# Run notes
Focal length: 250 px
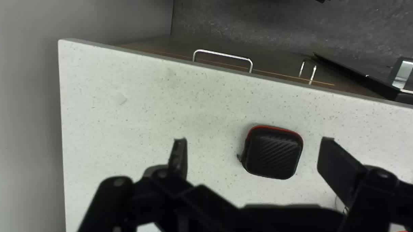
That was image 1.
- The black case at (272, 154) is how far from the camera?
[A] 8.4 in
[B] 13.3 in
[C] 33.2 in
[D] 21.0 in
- B
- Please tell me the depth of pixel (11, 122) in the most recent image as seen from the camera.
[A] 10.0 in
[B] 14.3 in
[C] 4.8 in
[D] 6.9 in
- B
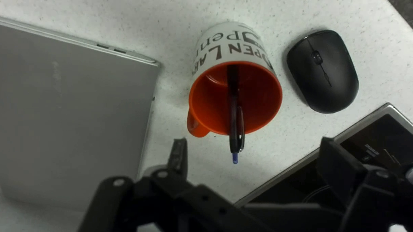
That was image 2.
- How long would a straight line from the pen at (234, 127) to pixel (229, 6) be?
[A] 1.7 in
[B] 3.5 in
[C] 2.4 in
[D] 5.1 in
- D
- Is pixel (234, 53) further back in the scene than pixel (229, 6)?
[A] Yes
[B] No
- B
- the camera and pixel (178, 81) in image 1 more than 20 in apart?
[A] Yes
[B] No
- B
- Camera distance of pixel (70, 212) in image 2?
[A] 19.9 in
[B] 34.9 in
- A
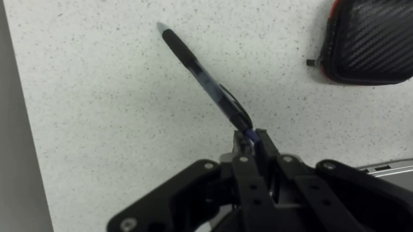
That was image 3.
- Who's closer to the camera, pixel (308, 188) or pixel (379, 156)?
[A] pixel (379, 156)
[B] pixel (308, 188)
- B
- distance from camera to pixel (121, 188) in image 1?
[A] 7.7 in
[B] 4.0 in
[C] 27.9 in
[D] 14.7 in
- B
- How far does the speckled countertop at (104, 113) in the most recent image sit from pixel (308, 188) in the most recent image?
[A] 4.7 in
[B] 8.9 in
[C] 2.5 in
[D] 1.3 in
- B
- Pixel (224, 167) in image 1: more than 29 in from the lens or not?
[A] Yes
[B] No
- B
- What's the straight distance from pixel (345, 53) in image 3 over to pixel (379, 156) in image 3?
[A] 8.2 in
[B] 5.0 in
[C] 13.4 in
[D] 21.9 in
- B
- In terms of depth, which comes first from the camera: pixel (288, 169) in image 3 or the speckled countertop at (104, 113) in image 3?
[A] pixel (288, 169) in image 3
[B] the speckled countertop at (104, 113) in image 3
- A
